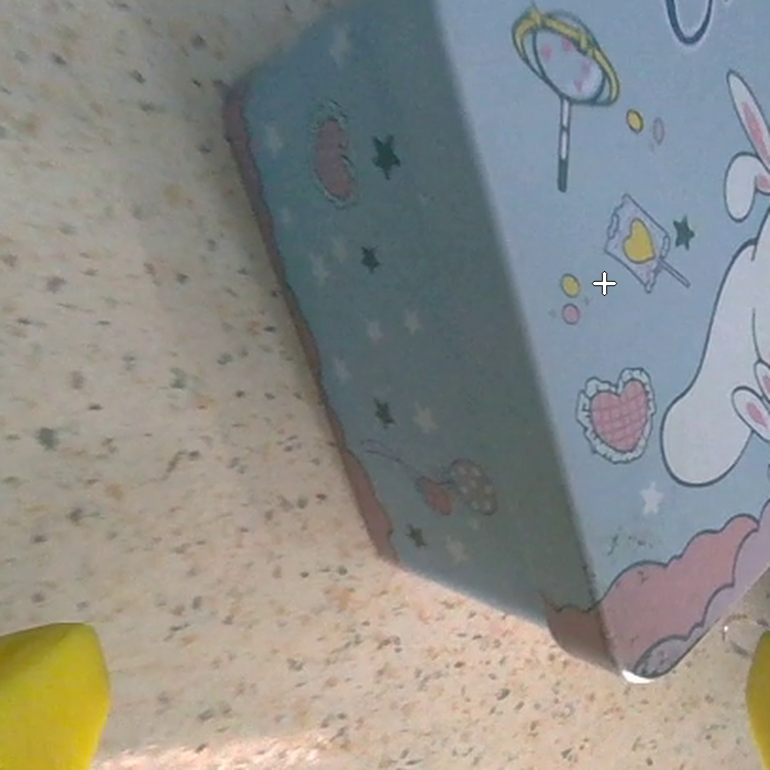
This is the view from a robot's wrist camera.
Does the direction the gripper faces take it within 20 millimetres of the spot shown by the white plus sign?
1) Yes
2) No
2) No
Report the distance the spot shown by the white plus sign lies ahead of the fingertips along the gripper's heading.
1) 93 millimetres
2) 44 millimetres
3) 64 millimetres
2) 44 millimetres
